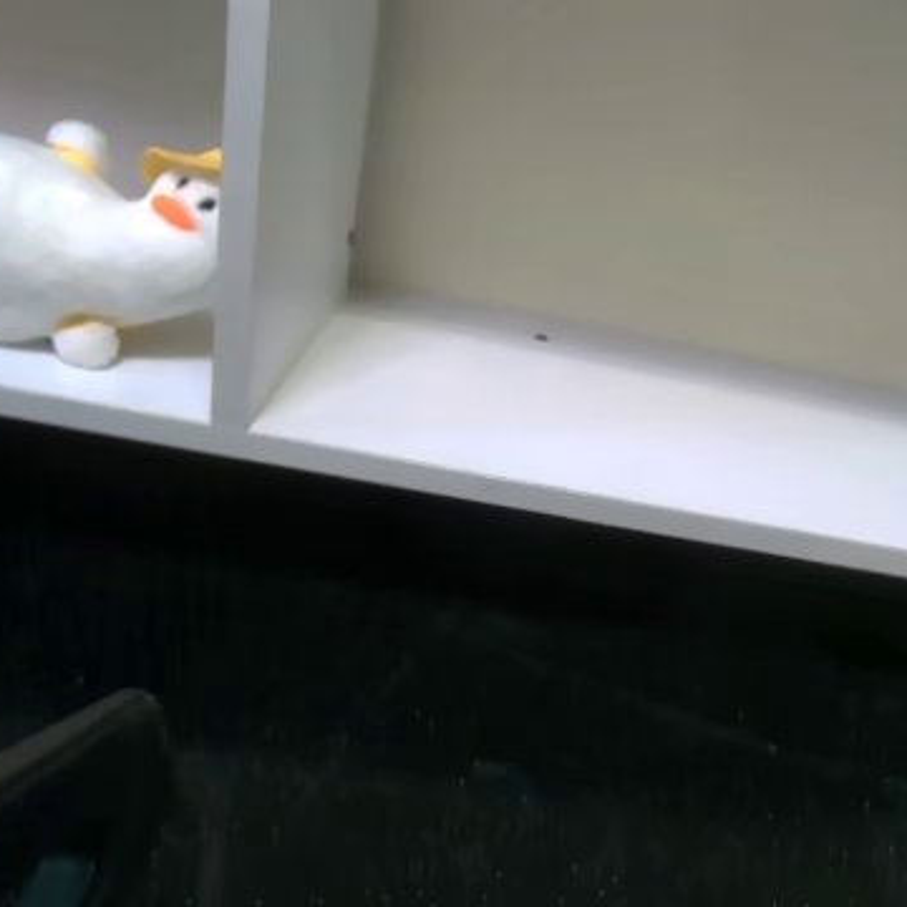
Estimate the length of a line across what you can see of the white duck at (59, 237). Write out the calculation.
Physical size: about 8.7 cm
Endpoints: (31, 341), (89, 127)
Apparent size = sqrt((89 - 31)^2 + (341 - 127)^2) = 222 px
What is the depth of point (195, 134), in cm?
40.6
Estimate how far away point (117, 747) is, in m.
0.085
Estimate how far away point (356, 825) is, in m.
0.273
